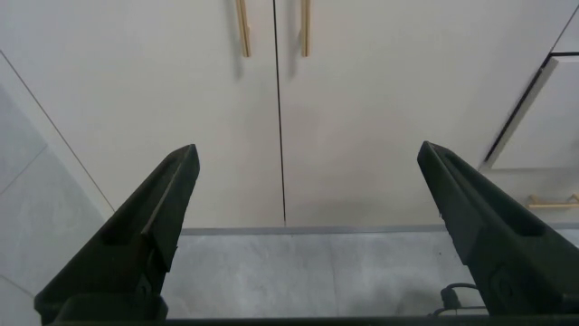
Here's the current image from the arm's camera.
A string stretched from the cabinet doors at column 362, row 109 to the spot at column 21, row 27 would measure 496 mm.
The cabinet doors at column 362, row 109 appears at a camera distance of 493 mm.
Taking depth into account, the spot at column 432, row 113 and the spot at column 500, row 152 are 185 mm apart.
